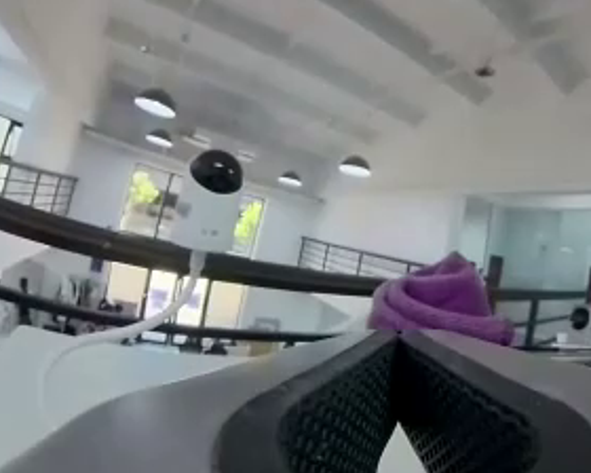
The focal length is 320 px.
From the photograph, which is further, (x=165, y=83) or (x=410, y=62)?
(x=165, y=83)

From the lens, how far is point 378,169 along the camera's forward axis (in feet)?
22.59

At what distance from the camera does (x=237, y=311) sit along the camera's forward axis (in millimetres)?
9387

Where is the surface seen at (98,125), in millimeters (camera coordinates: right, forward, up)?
(-4707, 7042, 2334)

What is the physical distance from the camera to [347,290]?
3.892 ft

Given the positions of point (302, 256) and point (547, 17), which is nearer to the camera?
point (547, 17)

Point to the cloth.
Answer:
(442, 298)

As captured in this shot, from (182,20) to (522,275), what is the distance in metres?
7.60

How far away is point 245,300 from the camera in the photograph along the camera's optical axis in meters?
9.29

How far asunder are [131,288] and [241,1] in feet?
24.03

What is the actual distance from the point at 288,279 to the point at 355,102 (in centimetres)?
550.8

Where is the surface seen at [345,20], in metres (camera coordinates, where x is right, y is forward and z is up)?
(0.516, 3.612, 2.859)

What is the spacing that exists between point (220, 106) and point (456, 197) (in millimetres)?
5461

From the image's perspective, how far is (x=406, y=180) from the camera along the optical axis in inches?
239.39

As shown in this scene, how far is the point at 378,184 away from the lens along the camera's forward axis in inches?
269.13

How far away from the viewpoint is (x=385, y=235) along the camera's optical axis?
6.64 meters

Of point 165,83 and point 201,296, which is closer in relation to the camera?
point 165,83

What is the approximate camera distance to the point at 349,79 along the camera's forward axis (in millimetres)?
5072
